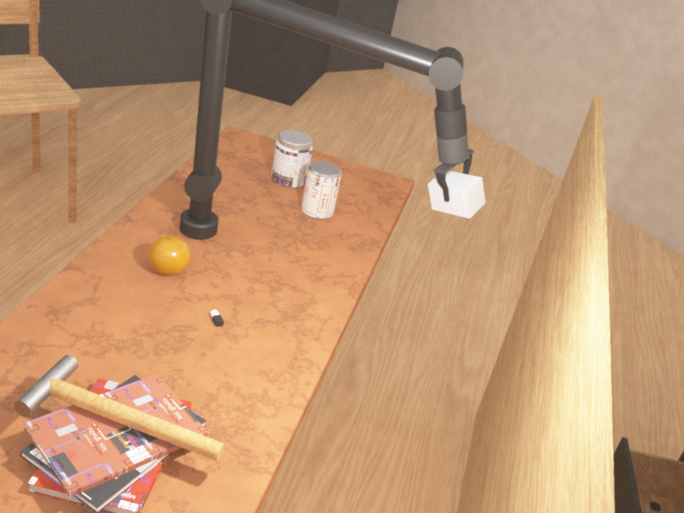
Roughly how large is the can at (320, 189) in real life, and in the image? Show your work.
Physical size ~ 12.6 cm
Edge pixels: (315, 218), (326, 162)
Apparent size = sqrt((326 - 315)**2 + (218 - 162)**2) = 57 px
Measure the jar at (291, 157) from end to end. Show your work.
Physical size ~ 13.2 cm
Edge pixels: (287, 187), (296, 130)
Apparent size = sqrt((296 - 287)**2 + (187 - 130)**2) = 58 px
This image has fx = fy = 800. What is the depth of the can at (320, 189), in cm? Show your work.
Depth = focal length * physical size / apparent size = 800 * 12.6 / 57 = 176.8 cm
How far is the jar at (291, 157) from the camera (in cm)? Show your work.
Depth = focal length * physical size / apparent size = 800 * 13.2 / 58 = 182.1 cm
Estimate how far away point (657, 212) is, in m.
3.507
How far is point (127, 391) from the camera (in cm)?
116.1
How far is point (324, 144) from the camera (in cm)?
373.4
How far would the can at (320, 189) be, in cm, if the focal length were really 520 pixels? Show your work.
Depth = focal length * physical size / apparent size = 520 * 12.6 / 57 = 114.9 cm
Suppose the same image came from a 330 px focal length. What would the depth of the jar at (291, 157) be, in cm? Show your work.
Depth = focal length * physical size / apparent size = 330 * 13.2 / 58 = 75.1 cm
